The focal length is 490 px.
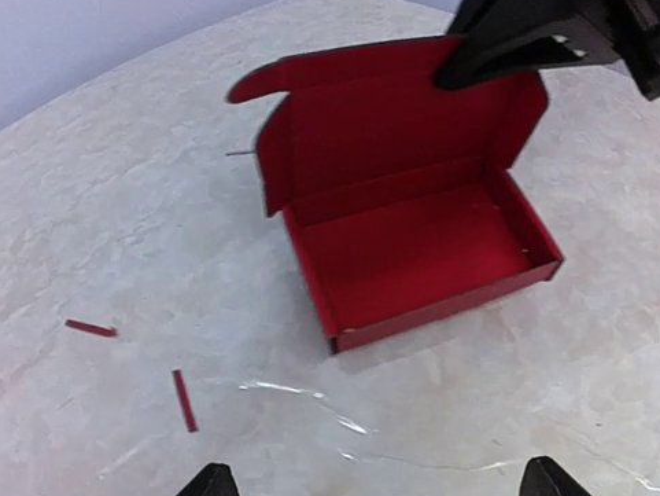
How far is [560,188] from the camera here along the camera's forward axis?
320 millimetres

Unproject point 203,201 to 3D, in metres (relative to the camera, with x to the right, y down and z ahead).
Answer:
(-0.089, -0.032, 0.331)

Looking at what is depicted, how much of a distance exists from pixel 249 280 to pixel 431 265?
0.105m

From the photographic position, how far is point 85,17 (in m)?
0.468

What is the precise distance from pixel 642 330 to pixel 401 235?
0.498 ft

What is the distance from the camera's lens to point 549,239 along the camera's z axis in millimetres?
234

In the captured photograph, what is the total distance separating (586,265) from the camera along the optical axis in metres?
0.270

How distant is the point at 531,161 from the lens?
1.129 feet

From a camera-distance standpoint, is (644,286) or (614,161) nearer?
(644,286)

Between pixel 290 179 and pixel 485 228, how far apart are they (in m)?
0.116

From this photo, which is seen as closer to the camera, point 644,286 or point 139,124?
point 644,286

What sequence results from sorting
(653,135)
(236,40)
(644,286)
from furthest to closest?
(236,40), (653,135), (644,286)

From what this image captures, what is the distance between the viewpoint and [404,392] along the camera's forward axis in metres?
0.224

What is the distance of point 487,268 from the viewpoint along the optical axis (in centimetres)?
25.1

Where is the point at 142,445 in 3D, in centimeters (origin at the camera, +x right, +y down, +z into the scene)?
(-9.2, 9.5, 21.0)

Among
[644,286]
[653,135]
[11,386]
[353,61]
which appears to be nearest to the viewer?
[353,61]

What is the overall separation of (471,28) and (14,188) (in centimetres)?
38.6

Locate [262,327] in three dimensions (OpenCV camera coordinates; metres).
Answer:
(-0.036, 0.042, 0.255)

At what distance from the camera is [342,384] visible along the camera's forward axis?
0.230m

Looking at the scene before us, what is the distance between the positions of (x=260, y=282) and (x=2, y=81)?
1.340ft

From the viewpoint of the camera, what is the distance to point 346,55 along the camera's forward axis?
0.160m

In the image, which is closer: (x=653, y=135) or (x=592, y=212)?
(x=592, y=212)

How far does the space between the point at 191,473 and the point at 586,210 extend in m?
0.293
